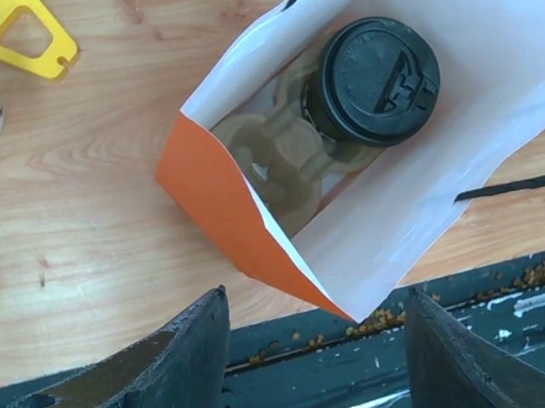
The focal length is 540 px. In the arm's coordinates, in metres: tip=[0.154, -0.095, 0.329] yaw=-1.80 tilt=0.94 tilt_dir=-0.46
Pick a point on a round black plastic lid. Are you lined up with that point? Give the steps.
Round black plastic lid: at (375, 86)
Going straight down, the gripper lands at: (205, 260)
Gap right in the picture ~ 0.101 m
Gap up in the picture ~ 0.123 m
Picture right, in the arm's axes = (cos(yaw), sin(yaw)) = (cos(-1.80), sin(-1.80)) = (-0.227, -0.974)
Picture up, in the arm's axes = (-sin(yaw), cos(yaw)) = (0.974, -0.227)
Move = gap right * picture right + gap up * picture up = 0.101 * (-0.227, -0.974) + 0.123 * (0.974, -0.227) = (0.097, -0.126) m
New position = tip + move = (0.154, -0.095) + (0.097, -0.126) = (0.251, -0.221) m
Distance to move = sqrt(0.097**2 + (-0.126)**2) = 0.159 m
Lined up (within 0.02 m)? 0.159 >= 0.02, so no
